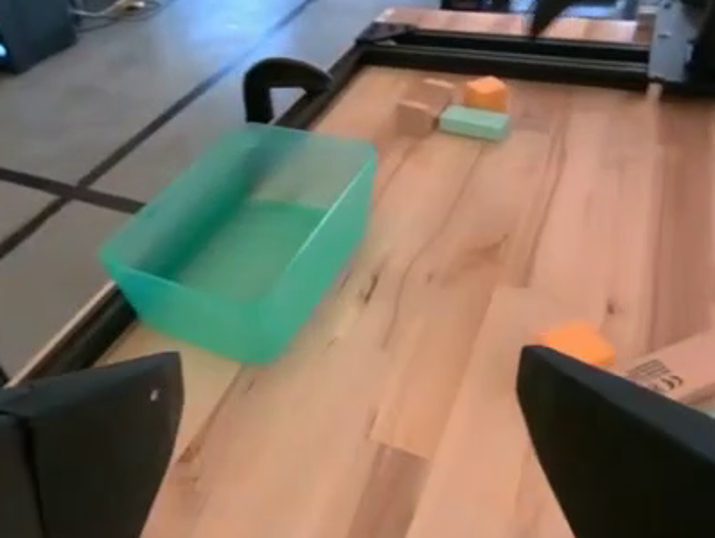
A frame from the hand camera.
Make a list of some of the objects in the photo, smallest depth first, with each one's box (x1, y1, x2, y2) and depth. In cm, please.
- green plastic bin: [101, 124, 375, 362]; 46.3 cm
- green block: [438, 106, 510, 140]; 54.7 cm
- wooden block: [397, 101, 438, 137]; 55.9 cm
- orange block: [463, 76, 508, 113]; 56.0 cm
- wooden block: [402, 79, 456, 115]; 57.8 cm
- black clamp: [243, 58, 332, 124]; 62.5 cm
- black clamp: [356, 22, 417, 43]; 71.9 cm

